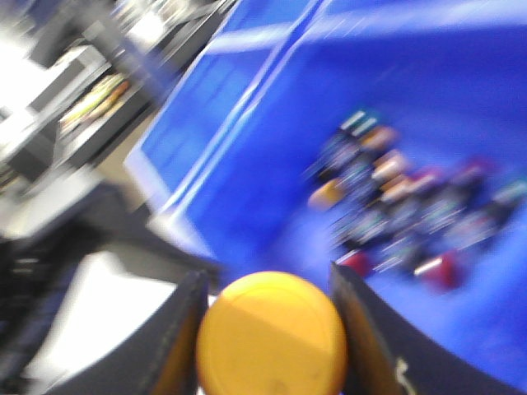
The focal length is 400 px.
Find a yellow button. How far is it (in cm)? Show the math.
Location: (272, 337)
Edge pixels: (198, 333), (343, 333)
Span in the image = 343 - 198 = 145 px
Real span ≈ 3.5 cm
Distance = focal length × real span / span in the image = 400 × 3.5 / 145 = 9.7 cm
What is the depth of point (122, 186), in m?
0.241
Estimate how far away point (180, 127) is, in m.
0.952
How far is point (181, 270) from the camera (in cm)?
23.2
